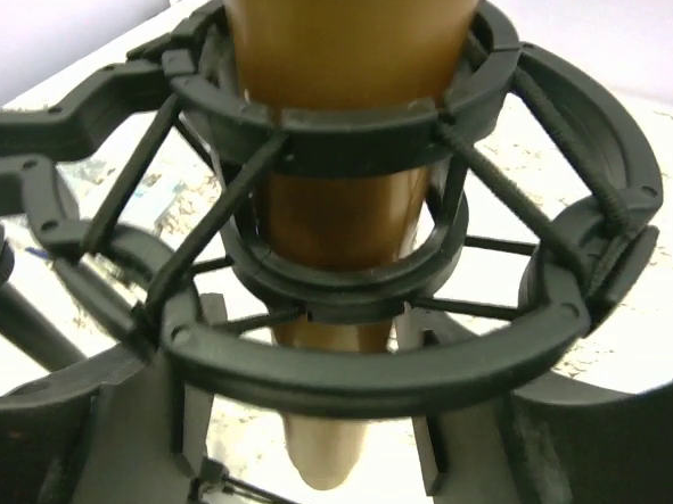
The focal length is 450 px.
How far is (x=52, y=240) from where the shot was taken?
2.34 inches

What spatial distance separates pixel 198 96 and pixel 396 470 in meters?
0.276

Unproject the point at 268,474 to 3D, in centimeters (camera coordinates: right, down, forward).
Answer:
(-4.3, 14.1, 28.2)

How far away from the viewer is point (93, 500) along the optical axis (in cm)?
7.0

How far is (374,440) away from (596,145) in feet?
0.849

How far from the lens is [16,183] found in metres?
0.070

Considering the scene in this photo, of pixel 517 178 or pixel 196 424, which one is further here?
pixel 517 178

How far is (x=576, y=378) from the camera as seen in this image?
320 millimetres

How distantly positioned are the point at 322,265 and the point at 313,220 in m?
0.012

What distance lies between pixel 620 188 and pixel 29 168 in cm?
9.4

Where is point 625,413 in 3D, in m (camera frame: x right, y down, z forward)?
(0.027, 0.015, 0.042)

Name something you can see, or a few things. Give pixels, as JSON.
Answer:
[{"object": "black ring cradle", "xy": [371, 363]}, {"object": "gold microphone", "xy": [343, 107]}]

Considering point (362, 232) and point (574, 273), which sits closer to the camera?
point (574, 273)

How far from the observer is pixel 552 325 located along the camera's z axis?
0.053m

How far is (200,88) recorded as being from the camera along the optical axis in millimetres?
70

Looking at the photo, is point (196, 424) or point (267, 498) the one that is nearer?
point (196, 424)

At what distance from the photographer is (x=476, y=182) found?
0.446m

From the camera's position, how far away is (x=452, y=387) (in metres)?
0.050
